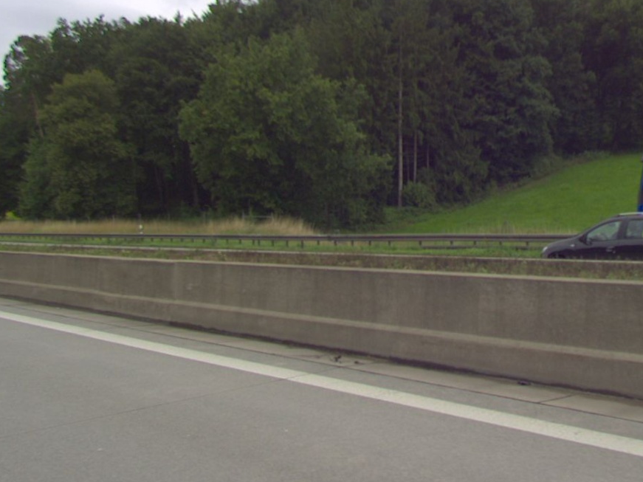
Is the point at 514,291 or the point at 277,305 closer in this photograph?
the point at 514,291

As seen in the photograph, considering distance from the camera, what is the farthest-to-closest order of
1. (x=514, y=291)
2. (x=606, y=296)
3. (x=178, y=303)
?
(x=178, y=303)
(x=514, y=291)
(x=606, y=296)

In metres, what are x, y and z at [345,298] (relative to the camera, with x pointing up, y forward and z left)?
(-0.67, 8.97, -0.30)

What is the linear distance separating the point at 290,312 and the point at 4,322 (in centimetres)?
567

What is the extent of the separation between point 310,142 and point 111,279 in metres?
44.7

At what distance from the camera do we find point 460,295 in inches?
297

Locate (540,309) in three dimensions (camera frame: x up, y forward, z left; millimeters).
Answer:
(-638, 6773, -2063)

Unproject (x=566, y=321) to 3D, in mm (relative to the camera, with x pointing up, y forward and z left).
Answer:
(-722, 6490, -2231)

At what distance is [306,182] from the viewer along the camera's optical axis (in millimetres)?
59928

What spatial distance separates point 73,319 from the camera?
13000mm

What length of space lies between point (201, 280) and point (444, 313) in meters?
4.86

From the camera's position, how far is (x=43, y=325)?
12296mm

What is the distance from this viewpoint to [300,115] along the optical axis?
56018 millimetres

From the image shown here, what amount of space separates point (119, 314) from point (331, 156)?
44271mm

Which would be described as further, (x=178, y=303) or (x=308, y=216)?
(x=308, y=216)

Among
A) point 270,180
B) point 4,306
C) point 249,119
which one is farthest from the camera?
point 270,180

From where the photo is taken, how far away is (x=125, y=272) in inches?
533

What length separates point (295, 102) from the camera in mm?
57057

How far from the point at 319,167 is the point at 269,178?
3.92 m

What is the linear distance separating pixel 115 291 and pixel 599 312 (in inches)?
378

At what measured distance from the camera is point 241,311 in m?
10.6

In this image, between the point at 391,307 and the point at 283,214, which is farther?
the point at 283,214

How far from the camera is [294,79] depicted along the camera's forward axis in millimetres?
62162
